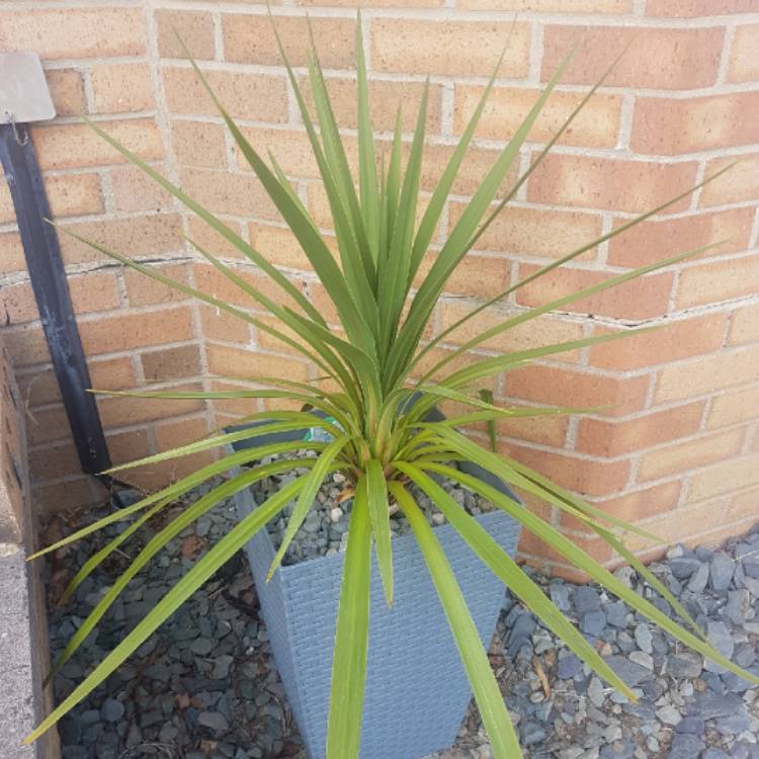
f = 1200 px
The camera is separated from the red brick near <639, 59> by 1.37m.
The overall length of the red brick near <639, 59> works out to 0.20m.
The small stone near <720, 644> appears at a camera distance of 1.63m.
